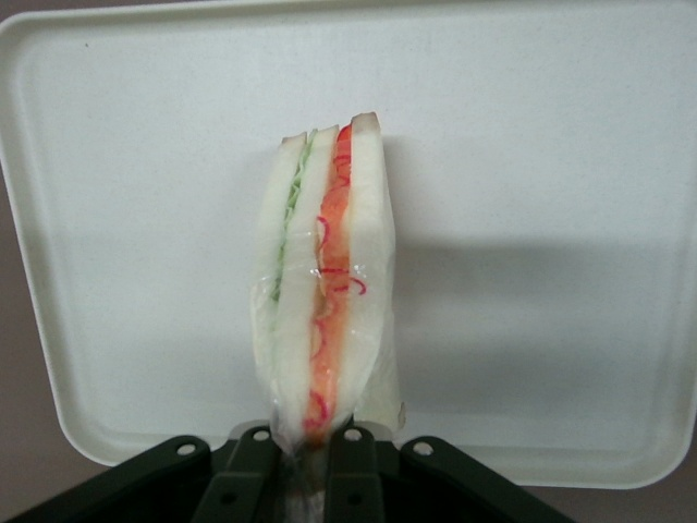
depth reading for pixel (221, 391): 0.265 m.
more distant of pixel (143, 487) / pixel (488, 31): Pixel (488, 31).
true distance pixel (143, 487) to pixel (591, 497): 0.273 m.
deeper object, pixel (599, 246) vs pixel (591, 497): Pixel (591, 497).
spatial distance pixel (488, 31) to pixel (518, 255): 0.113 m.
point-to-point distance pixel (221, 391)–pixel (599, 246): 0.235 m.
